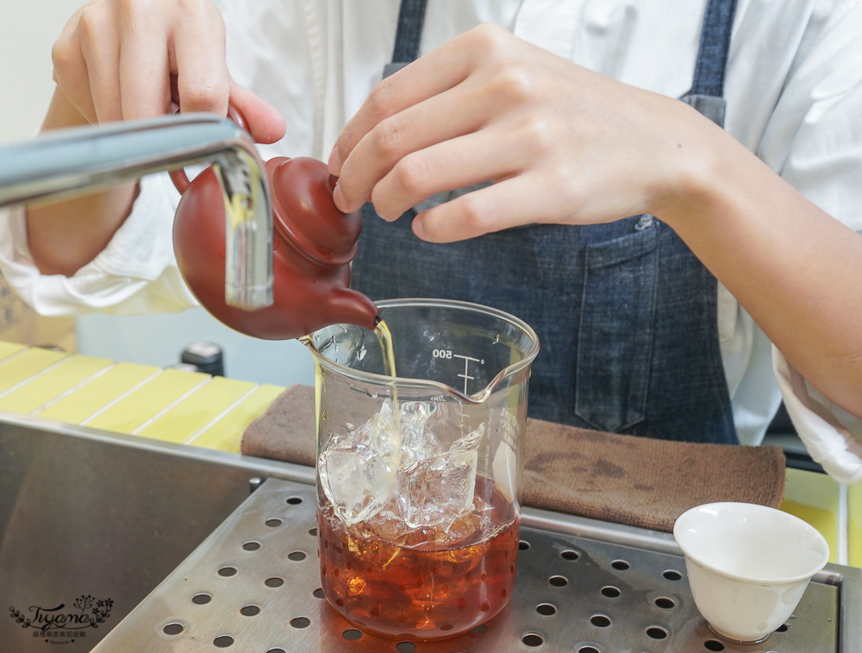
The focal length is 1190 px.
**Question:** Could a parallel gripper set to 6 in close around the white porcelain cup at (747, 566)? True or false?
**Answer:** true

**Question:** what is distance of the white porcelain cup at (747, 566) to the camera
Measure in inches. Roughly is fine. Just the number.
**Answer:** 21

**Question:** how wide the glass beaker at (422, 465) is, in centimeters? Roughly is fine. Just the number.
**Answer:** 8

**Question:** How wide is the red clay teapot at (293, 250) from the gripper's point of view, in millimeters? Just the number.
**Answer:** 97

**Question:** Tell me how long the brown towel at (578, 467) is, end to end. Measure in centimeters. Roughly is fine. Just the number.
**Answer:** 28

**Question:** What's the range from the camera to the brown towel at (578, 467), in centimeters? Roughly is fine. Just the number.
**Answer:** 63

